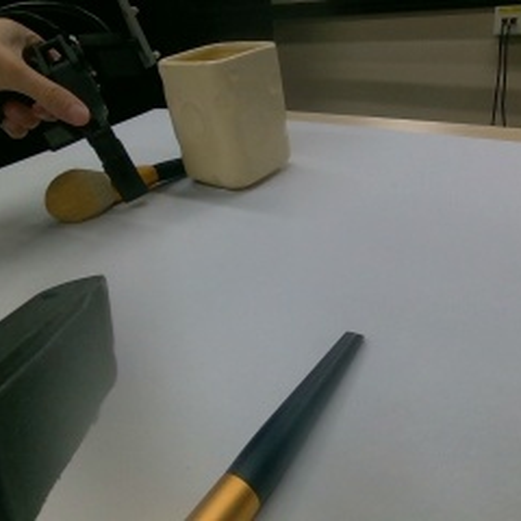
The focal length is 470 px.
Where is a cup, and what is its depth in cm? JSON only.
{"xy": [220, 77], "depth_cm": 35.6}
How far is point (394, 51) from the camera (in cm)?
149.3
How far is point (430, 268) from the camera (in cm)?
27.8
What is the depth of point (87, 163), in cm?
53.4
